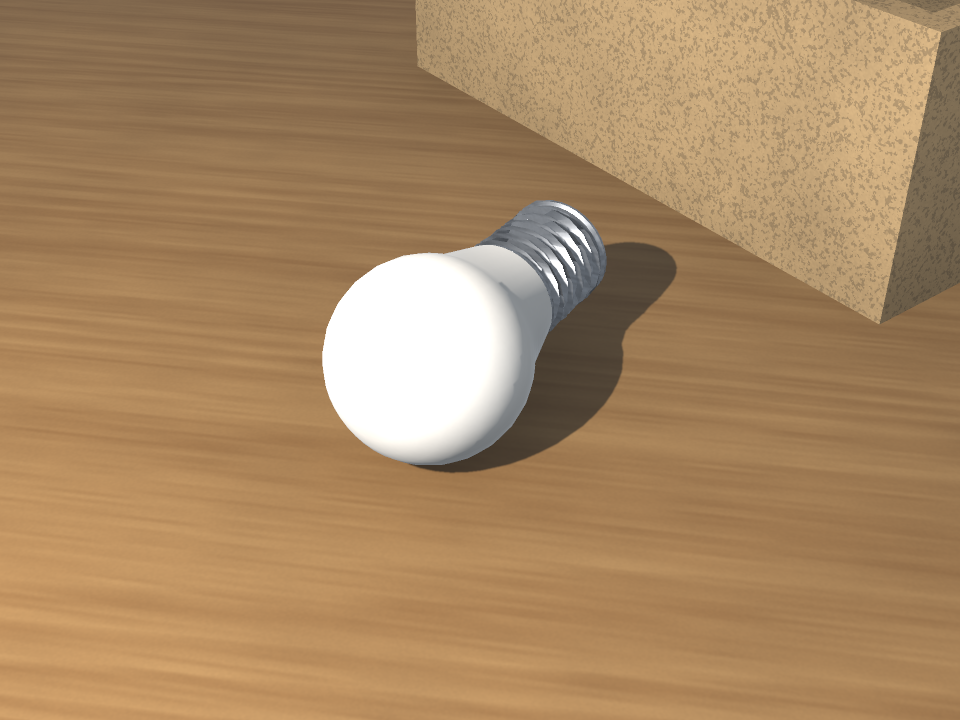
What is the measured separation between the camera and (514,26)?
39.8 centimetres

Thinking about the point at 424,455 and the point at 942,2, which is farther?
the point at 942,2

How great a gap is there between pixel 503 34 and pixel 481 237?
3.27 inches

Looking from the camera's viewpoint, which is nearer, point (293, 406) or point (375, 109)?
point (293, 406)

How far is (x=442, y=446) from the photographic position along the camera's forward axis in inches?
10.17

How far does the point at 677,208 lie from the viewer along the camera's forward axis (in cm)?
36.6

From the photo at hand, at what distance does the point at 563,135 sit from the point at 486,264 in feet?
0.45

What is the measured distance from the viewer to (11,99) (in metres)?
0.43

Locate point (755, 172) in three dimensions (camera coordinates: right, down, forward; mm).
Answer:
(71, -48, 336)

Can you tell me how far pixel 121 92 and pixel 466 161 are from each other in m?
0.13

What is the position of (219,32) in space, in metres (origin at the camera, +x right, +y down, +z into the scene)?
(-0.095, -0.120, 0.476)

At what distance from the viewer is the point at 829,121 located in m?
0.31

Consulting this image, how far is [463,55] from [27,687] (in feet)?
0.86

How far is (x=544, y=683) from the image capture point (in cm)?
23.0

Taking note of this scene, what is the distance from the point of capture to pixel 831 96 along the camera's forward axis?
1.008ft

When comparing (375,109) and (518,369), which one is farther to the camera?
(375,109)

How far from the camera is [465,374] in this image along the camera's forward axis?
25.1 cm
